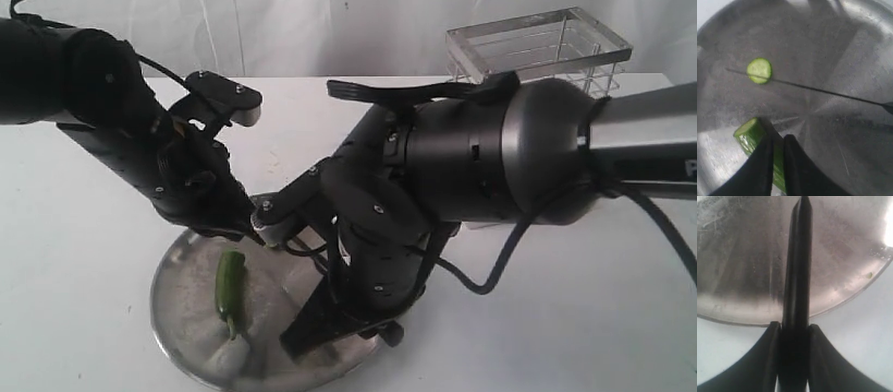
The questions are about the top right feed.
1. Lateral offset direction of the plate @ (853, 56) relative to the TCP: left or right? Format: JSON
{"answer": "right"}
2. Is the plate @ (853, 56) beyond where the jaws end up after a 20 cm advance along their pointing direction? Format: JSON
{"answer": false}
